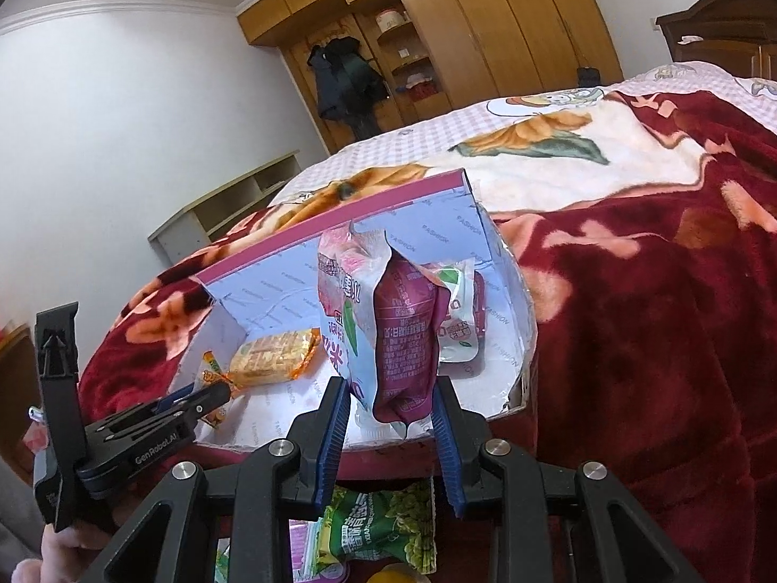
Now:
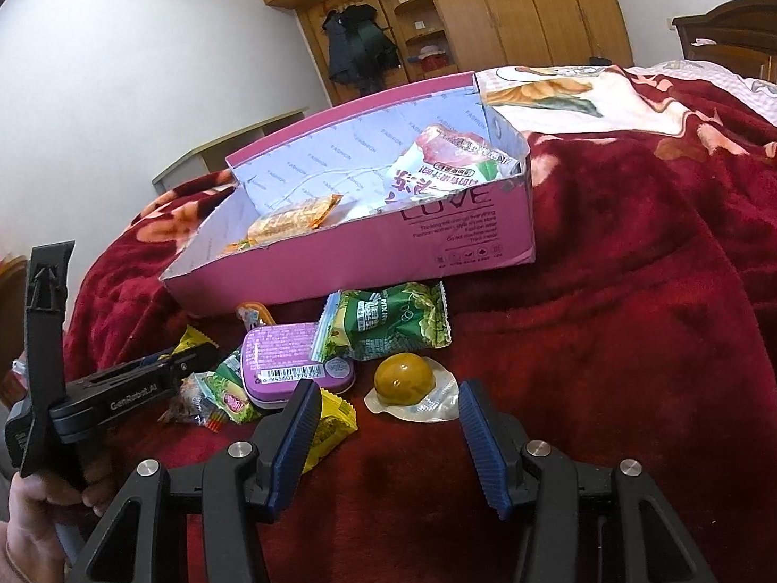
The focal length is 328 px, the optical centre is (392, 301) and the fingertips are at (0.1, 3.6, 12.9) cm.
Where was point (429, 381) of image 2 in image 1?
out of view
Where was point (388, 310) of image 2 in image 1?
[371, 537]
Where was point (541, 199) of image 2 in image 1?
[549, 351]
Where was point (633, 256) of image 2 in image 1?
[651, 458]
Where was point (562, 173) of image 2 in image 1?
[576, 310]
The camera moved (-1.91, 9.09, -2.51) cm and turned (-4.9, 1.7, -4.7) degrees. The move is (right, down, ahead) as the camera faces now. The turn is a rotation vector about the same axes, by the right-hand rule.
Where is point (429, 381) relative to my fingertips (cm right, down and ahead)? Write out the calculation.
In image 1: out of view, so can't triangulate
Depth by eye ≈ 13.2 cm
Right of the camera = (x − centre x) × depth / focal length = (429 − 392) × 13.2 / 328 = 1.5 cm
Down from the camera = (y − centre y) × depth / focal length = (381 − 301) × 13.2 / 328 = 3.2 cm
Offset = (right, down, depth) − fingertips = (1.5, 3.2, 13.2) − (0.1, 3.6, 12.9) = (1.4, -0.4, 0.3) cm
Between the fingers? yes
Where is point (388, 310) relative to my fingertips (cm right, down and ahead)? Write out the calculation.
In image 1: (371, 537)
Lens distortion: too large to triangulate
Depth by eye ≈ 15.3 cm
Right of the camera = (x − centre x) × depth / focal length = (388 − 392) × 15.3 / 328 = -0.2 cm
Down from the camera = (y − centre y) × depth / focal length = (310 − 301) × 15.3 / 328 = 0.4 cm
Offset = (right, down, depth) − fingertips = (-0.2, 0.4, 15.3) − (0.1, 3.6, 12.9) = (-0.3, -3.2, 2.4) cm
Between the fingers? no
